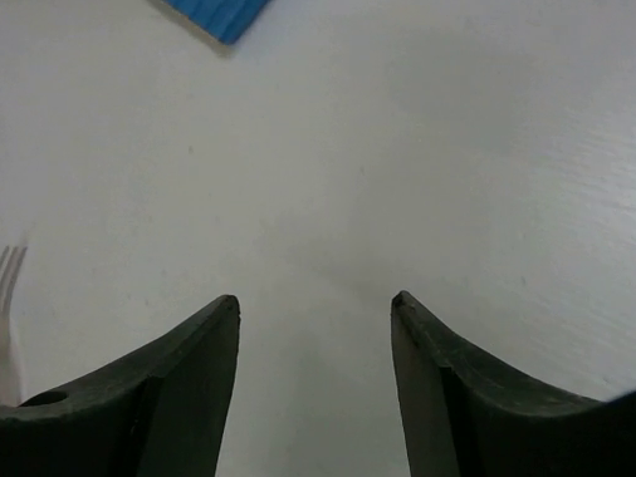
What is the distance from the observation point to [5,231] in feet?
1.05

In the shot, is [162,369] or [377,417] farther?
[377,417]

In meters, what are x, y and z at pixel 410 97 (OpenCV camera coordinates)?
(0.039, -0.059, 0.207)

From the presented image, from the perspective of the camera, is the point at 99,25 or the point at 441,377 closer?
the point at 441,377

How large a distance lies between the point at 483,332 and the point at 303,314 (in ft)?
0.26

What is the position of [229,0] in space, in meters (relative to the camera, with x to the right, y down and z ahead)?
(-0.042, -0.112, 0.234)

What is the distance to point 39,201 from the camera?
1.006ft

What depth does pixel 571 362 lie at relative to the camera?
17.5cm

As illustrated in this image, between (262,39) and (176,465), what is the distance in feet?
0.68

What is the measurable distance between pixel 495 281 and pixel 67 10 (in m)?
0.30

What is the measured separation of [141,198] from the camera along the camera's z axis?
0.886 feet

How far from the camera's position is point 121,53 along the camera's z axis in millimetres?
283

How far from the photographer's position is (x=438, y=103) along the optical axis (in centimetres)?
20.1

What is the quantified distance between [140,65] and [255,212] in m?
0.12

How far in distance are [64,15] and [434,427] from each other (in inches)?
13.00

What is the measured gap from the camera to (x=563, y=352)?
6.94 inches

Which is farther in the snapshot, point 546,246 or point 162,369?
point 546,246

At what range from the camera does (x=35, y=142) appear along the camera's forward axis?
31.1cm

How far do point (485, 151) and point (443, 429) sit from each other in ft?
0.46

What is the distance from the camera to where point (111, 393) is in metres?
0.08

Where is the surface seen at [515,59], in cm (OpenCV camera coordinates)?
(7.6, -6.9, 18.9)

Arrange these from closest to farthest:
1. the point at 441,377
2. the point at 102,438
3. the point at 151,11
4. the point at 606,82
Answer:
the point at 102,438, the point at 441,377, the point at 606,82, the point at 151,11

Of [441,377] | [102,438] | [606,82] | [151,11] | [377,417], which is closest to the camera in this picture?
[102,438]
